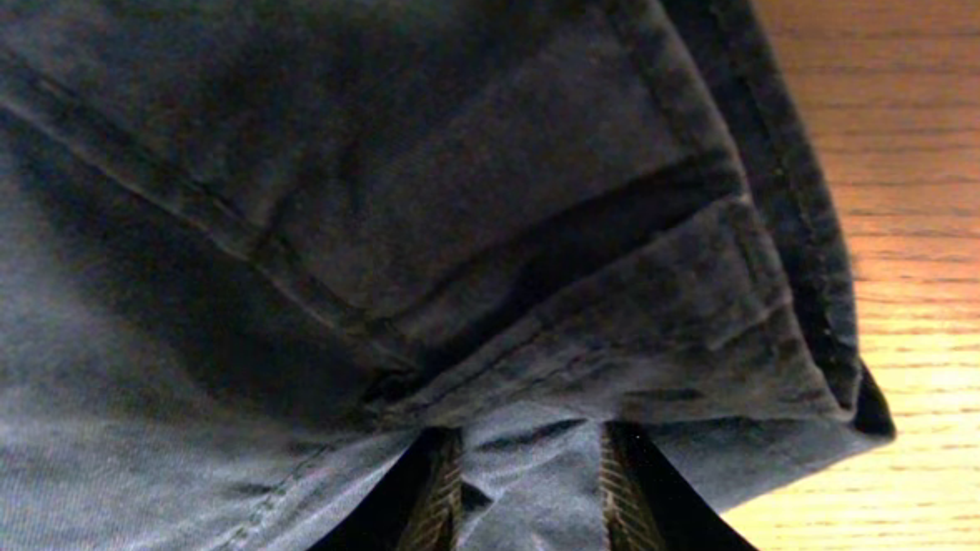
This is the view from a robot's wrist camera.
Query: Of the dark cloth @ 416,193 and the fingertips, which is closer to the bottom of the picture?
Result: The fingertips are closer to the bottom edge than the dark cloth @ 416,193.
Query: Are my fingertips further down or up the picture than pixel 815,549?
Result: The fingertips are further up in the picture.
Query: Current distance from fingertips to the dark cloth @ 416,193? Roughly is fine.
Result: The distance from the fingertips to the dark cloth @ 416,193 is 5 cm.
